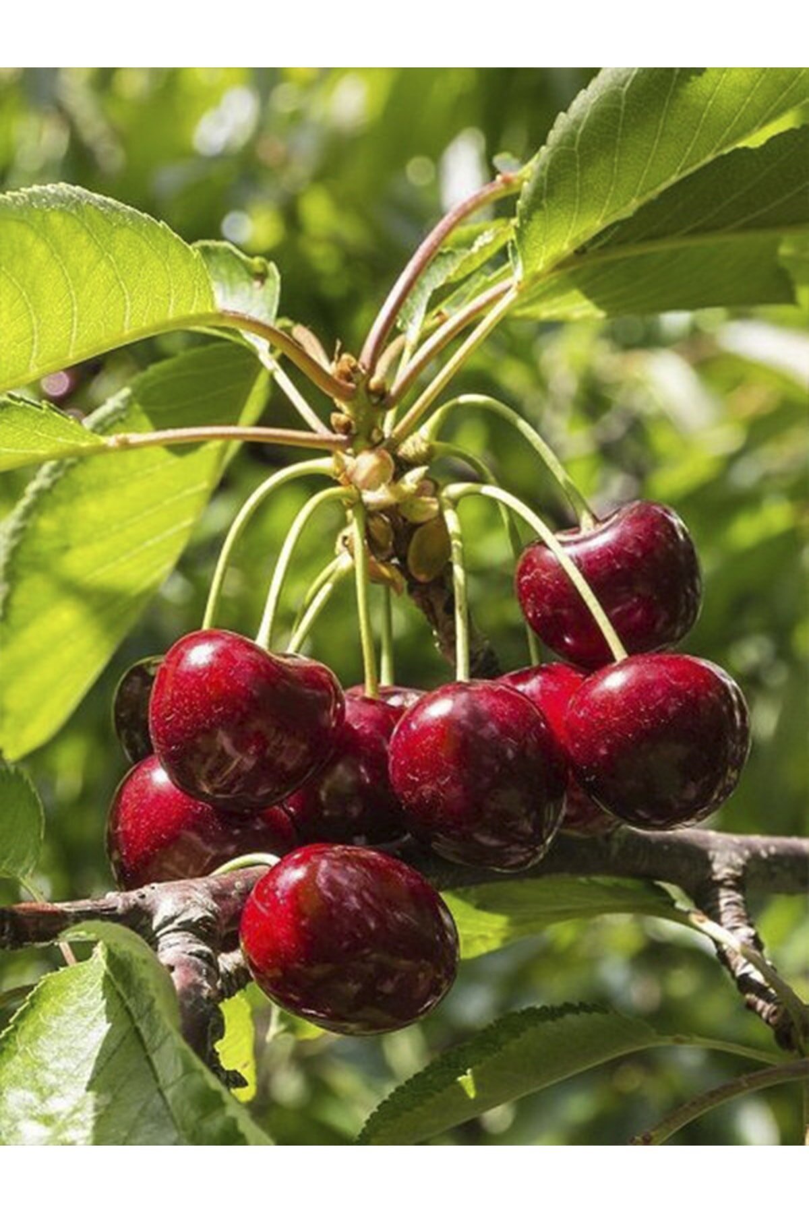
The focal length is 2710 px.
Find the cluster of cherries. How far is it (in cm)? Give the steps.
Location: (423, 769)
Opposite edges: (123, 881), (710, 662)
Size in pixels = √((710 - 123)² + (881 - 662)²) = 627 px
True size ≈ 7.6 cm
Distance from the camera = focal length × true size / size in pixels = 2710 × 7.6 / 627 = 32.8 cm
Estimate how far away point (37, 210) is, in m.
0.329
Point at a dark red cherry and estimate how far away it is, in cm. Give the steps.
Location: (350, 939)
Opposite edges: (245, 905), (454, 976)
Size in pixels = √((454 - 245)² + (976 - 905)²) = 221 px
True size ≈ 2.5 cm
Distance from the camera = focal length × true size / size in pixels = 2710 × 2.5 / 221 = 30.7 cm
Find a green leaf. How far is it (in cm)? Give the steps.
Location: (502, 1069)
Opposite edges: (359, 1137), (638, 1020)
Size in pixels = √((638 - 359)² + (1137 - 1020)²) = 303 px
True size ≈ 4.0 cm
Distance from the camera = focal length × true size / size in pixels = 2710 × 4.0 / 303 = 35.8 cm
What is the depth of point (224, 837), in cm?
33.8
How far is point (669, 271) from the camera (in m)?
0.422
